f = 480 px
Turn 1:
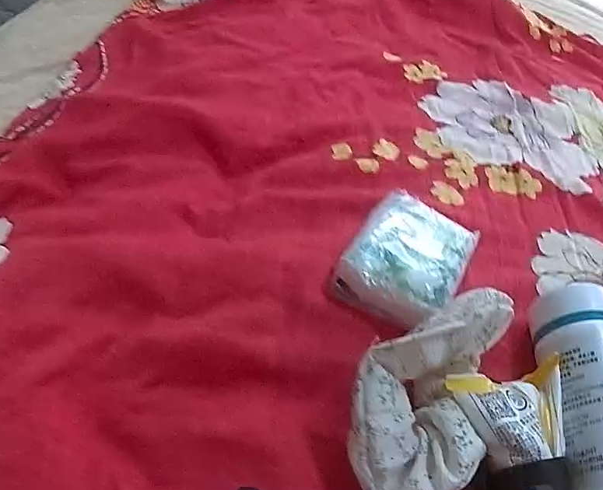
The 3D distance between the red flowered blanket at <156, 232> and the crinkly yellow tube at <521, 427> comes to 20.9 cm.
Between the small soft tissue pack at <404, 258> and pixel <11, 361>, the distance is 19.4 cm.
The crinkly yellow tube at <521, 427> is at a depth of 16.9 cm.
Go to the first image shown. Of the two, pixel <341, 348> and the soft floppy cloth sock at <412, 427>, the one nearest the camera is the soft floppy cloth sock at <412, 427>.
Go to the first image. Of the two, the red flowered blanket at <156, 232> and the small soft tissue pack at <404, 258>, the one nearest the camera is the small soft tissue pack.
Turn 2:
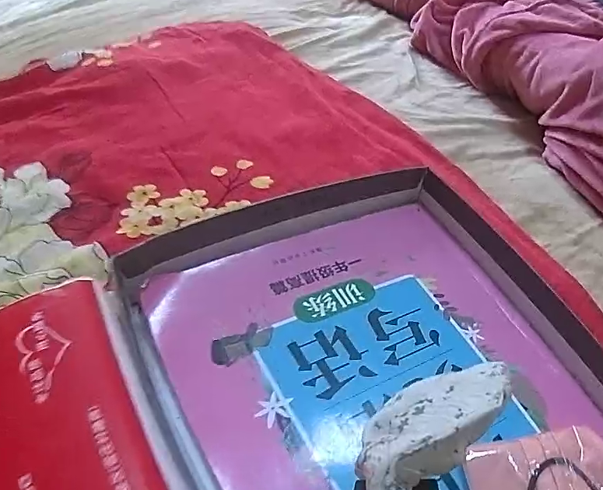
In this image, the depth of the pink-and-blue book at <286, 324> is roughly 26.6 cm.
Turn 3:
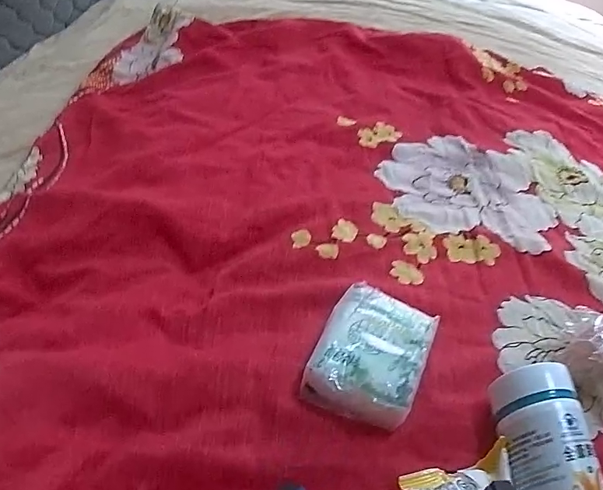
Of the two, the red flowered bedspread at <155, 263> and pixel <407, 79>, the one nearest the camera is the red flowered bedspread at <155, 263>.
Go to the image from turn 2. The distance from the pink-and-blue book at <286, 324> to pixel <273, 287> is 2.8 cm.
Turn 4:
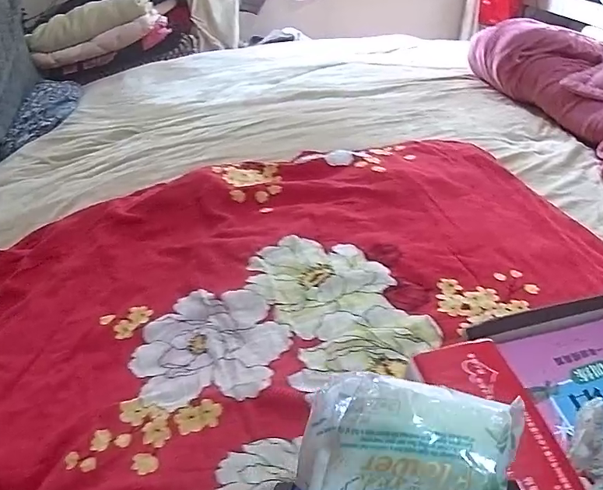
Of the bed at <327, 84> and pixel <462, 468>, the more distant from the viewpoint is the bed at <327, 84>.
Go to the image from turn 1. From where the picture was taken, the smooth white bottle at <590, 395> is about 17.6 cm away.
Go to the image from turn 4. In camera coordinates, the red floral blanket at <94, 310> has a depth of 52.1 cm.
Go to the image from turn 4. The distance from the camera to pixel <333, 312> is 47.7 cm.
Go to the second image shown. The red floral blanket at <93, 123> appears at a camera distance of 43.7 cm.
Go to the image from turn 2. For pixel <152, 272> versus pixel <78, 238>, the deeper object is pixel <78, 238>.
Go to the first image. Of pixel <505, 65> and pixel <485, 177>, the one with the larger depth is pixel <505, 65>.
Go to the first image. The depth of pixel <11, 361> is 19.0 cm.
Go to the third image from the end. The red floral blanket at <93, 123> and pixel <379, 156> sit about 28.0 cm from each other.
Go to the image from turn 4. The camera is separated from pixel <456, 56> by 148.2 cm.
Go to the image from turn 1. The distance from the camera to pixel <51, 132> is 31.1 cm.
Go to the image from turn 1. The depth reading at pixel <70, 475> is 16.4 cm.
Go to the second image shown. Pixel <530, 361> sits 25.7 cm from the camera.
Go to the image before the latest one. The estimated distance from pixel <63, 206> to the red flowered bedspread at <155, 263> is 9.3 cm.
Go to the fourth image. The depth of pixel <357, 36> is 286.7 cm.
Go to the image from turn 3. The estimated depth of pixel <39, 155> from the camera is 40.4 cm.
